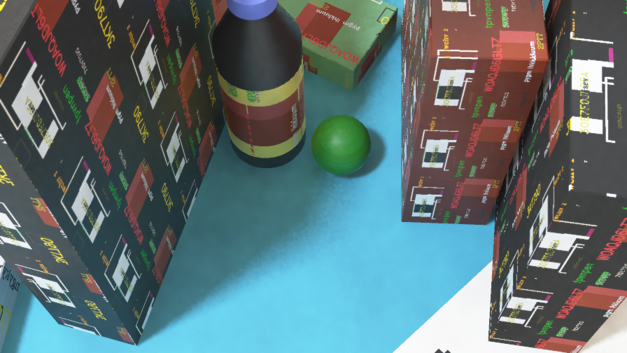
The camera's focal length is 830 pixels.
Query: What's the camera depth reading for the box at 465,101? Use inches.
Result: 17.7 inches
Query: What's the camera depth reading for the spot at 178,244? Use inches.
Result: 22.7 inches
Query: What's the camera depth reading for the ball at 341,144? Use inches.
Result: 22.4 inches
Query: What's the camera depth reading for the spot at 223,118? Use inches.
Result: 24.2 inches
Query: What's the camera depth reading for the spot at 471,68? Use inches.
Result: 16.7 inches
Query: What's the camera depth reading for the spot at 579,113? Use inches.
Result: 14.9 inches
